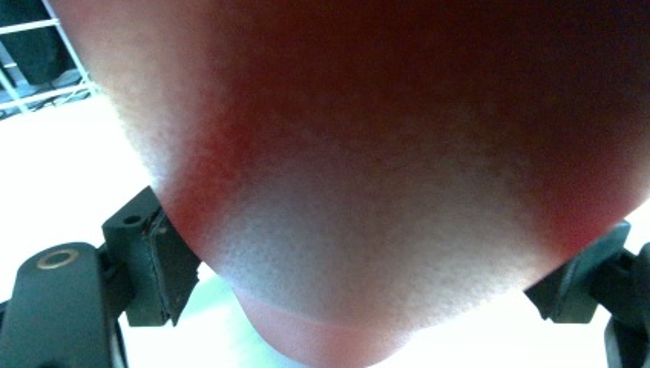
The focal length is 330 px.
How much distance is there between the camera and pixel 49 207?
21.1 centimetres

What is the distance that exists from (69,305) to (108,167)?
0.728ft

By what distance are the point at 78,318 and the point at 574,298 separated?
9.8 cm

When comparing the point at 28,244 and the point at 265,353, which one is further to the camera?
the point at 28,244

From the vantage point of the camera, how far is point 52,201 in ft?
0.71

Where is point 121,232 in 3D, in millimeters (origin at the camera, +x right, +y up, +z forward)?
(-41, -10, 67)

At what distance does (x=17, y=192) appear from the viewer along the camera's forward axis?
0.22 m

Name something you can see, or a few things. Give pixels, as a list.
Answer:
- red container (384, 154)

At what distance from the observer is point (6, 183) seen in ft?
0.75

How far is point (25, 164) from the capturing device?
24.2 cm

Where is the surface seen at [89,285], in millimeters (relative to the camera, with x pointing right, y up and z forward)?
(-42, -18, 59)

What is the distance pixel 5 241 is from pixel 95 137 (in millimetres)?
105

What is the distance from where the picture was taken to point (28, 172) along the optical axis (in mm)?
237

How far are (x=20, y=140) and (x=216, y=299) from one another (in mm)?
246

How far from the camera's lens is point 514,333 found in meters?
0.14

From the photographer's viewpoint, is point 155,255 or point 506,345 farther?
point 506,345

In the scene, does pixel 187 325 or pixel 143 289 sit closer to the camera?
pixel 143 289

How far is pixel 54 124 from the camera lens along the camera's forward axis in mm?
282
